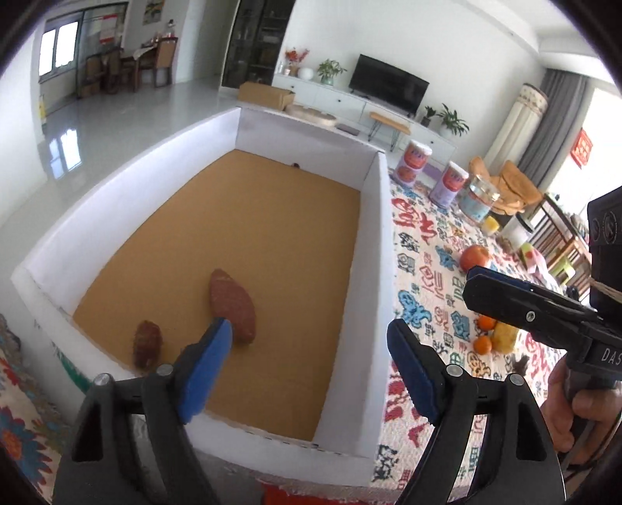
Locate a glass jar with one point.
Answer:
[477,198]

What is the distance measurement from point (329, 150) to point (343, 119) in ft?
8.28

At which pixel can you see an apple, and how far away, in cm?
(475, 257), 37.3 cm

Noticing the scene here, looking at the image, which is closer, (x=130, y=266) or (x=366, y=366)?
(x=366, y=366)

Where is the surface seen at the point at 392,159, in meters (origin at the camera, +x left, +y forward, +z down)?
(-0.847, 2.163, -0.986)

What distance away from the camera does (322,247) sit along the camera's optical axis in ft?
1.09

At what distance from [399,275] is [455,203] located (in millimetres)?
453

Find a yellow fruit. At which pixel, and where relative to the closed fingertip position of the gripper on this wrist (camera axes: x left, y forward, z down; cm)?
(505, 337), offset (-31.0, 13.5, 9.1)

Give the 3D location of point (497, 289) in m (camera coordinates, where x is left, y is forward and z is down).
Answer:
(-0.084, 0.082, 0.014)

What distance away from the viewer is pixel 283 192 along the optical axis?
0.39m

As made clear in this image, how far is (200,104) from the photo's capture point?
2.10 m

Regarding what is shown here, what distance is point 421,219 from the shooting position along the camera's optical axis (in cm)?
48.0

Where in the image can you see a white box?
(373, 248)

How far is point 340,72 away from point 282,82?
718mm

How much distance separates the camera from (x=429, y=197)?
56.5 cm

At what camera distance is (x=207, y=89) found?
2.58 meters

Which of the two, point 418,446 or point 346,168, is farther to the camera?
point 346,168

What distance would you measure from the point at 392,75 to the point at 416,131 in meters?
0.73

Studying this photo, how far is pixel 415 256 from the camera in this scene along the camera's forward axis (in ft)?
1.27

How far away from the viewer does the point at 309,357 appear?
8.86 inches

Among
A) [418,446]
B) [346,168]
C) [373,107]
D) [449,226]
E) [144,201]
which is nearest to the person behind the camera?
[418,446]
